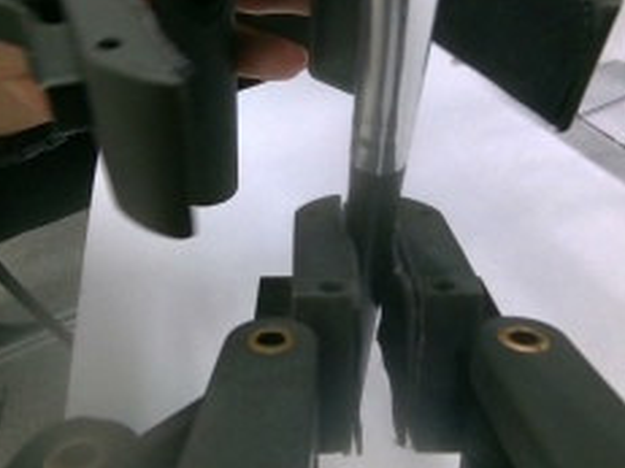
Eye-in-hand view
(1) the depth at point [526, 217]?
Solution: 28.7 cm
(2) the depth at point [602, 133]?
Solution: 31.4 cm
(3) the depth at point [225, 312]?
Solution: 29.8 cm
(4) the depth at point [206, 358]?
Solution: 27.8 cm
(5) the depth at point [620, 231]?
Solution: 26.3 cm
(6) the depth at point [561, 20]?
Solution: 9.5 cm
